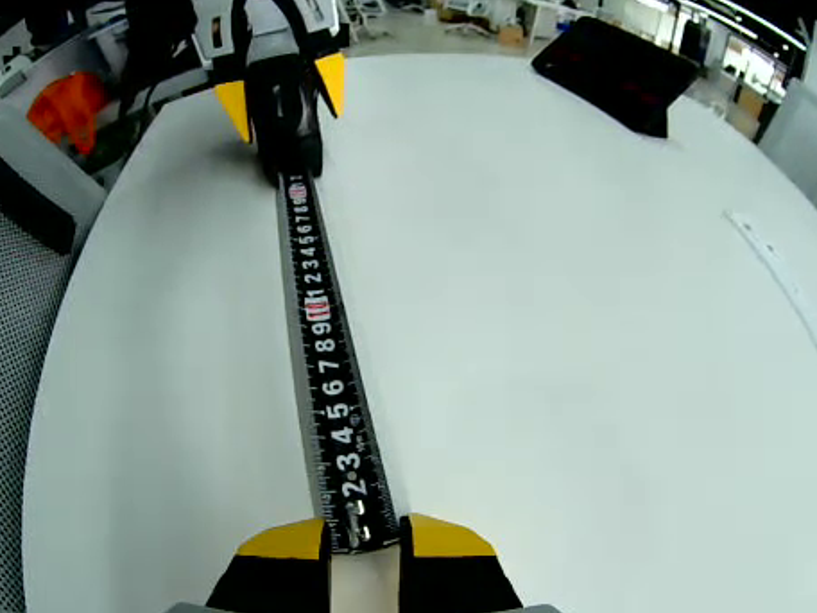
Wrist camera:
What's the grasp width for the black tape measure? 0.025 m.
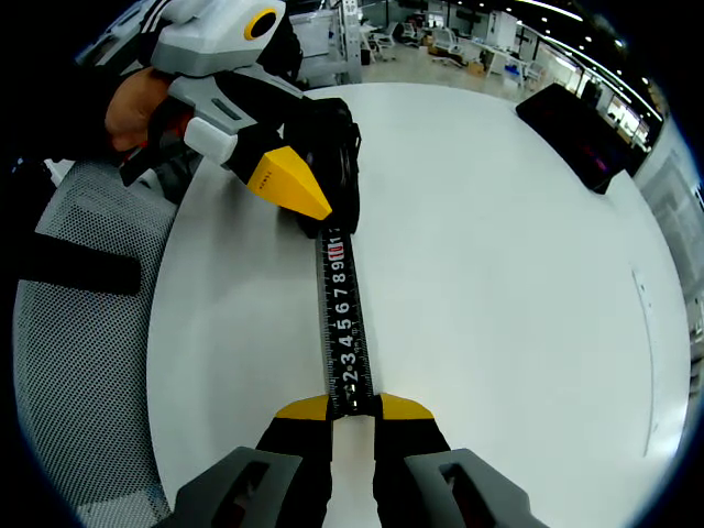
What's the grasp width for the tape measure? 0.022 m.
